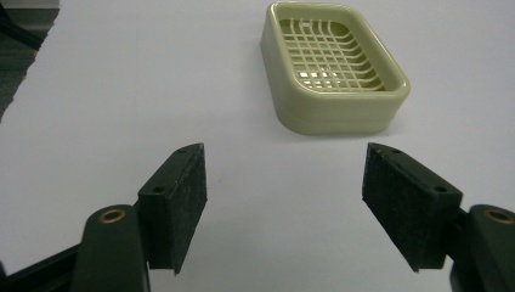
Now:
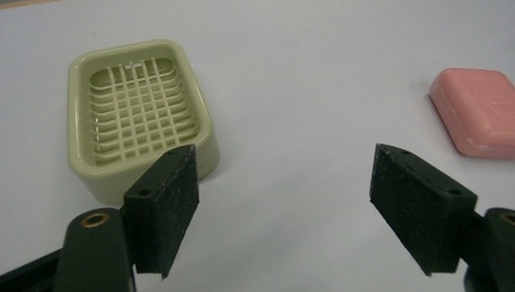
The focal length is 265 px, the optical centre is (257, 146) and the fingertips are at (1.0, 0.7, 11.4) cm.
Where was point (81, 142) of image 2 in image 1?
[293, 69]
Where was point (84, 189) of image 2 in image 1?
[273, 112]
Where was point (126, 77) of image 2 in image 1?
[304, 31]
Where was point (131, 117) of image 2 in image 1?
[317, 64]
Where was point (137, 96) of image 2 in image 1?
[318, 48]
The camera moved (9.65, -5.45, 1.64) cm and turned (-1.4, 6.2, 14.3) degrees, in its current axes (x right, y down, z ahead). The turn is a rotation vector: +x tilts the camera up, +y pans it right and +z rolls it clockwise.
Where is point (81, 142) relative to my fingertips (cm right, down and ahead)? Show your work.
Match in image 1: (293, 69)
Lens distortion: small
With the camera's turn undone = (293, 69) rotated by (1.4, -6.2, -14.3) degrees = (244, 59)
Parallax in x = 244 − 81 = 163 px
Pixels from centre = 244 − 257 = -13 px
Depth = (focal length × move right − pixels from centre × move ahead) / parallax = (265 × 9.65 − (-13) × 1.64) / 163 = (2557.25 − (-21.32)) / 163 = 2578.57 / 163 = 15.8 cm
Right of the camera = (x − centre x) × depth / focal length = (81 − 257) × 15.8 / 265 = -10.5 cm
Down from the camera = (y − centre y) × depth / focal length = (142 − 146) × 15.8 / 265 = -0.2 cm
Offset = (right, down, depth) − fingertips = (-10.5, -0.2, 15.8) − (1.0, 0.7, 11.4) = (-11.5, -0.9, 4.4) cm
Is that point where the fingertips would close? no
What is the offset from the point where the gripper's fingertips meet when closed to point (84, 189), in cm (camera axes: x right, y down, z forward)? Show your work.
Match in image 1: (273, 112)
Lens distortion: small
With the camera's turn undone = (273, 112) rotated by (1.4, -6.2, -14.3) degrees = (235, 106)
Parallax in x = 235 − 84 = 151 px
Pixels from centre = 235 − 257 = -22 px
Depth = (focal length × move right − pixels from centre × move ahead) / parallax = (265 × 9.65 − (-22) × 1.64) / 151 = (2557.25 − (-36.08)) / 151 = 2593.33 / 151 = 17.2 cm
Right of the camera ≈ -11.4 cm
Down from the camera ≈ 2.8 cm
Offset = (right, down, depth) − fingertips = (-11.4, 2.8, 17.2) − (1.0, 0.7, 11.4) = (-12.4, 2.1, 5.8) cm
Is that point where the fingertips would close? no
